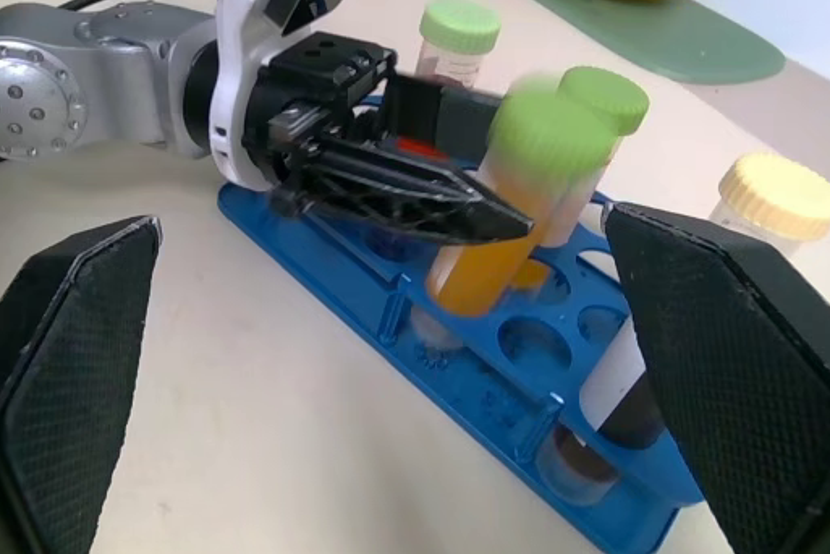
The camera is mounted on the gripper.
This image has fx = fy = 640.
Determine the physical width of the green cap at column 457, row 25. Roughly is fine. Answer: About 3 centimetres, judging by the image.
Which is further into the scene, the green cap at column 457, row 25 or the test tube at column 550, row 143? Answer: The green cap, I'd say.
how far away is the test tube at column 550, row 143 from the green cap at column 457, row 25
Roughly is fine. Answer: Close to 9 centimetres.
